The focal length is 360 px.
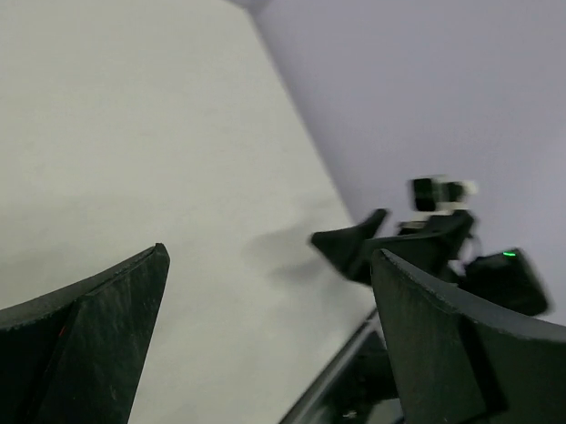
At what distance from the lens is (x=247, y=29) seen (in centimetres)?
78.6

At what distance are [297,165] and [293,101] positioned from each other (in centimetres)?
22.2

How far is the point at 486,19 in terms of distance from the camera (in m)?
0.611

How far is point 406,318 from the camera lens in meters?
0.109

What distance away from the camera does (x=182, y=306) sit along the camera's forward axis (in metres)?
0.355

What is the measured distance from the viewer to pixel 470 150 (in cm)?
65.4

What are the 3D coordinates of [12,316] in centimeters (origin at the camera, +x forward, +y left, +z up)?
(7.8, 6.0, -2.3)

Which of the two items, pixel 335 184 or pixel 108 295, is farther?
pixel 335 184

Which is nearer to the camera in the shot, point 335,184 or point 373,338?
point 373,338

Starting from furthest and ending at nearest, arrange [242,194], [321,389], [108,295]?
[242,194], [321,389], [108,295]

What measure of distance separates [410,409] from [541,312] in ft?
1.115

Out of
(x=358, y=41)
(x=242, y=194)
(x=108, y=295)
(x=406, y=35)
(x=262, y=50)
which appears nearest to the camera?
(x=108, y=295)

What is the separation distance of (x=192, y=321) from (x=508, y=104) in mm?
622

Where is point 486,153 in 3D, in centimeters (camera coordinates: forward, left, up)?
(64.2, -37.0, 10.7)

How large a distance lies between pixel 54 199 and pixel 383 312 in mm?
295

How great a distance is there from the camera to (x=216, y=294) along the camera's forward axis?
39.4 centimetres

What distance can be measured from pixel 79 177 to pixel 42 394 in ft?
0.990

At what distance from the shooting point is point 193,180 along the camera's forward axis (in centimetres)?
44.6

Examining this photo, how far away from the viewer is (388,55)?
70.4 cm

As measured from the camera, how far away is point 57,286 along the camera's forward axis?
277 millimetres

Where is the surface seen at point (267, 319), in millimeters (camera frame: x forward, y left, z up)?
(440, 19, -133)

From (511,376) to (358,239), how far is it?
0.363m
